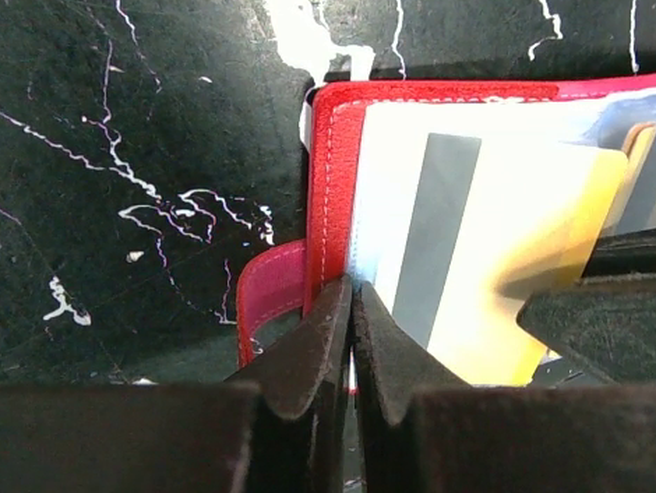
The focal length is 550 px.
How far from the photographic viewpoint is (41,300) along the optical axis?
12.6 centimetres

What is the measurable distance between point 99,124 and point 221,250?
4.1 cm

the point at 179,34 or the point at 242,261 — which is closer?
the point at 179,34

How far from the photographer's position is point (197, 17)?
3.99 inches

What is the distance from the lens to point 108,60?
0.331ft

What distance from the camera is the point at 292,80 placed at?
0.376 ft

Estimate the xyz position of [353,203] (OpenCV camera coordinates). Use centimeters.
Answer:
(0.6, -1.1, 13.3)

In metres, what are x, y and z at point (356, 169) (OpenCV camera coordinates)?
(0.007, -0.018, 0.127)

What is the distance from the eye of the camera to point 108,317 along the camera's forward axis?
135 mm

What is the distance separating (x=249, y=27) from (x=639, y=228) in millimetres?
127

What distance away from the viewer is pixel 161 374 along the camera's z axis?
0.152 m

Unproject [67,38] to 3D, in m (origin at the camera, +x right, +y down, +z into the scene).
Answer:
(-0.046, -0.037, 0.097)

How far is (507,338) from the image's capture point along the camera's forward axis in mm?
161

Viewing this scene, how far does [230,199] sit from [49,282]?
44mm

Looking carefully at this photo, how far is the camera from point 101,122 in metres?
0.107

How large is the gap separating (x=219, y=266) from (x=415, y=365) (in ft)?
0.214

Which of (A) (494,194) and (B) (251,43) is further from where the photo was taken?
(A) (494,194)

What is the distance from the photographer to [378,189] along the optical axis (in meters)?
0.131

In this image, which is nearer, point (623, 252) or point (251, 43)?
point (251, 43)
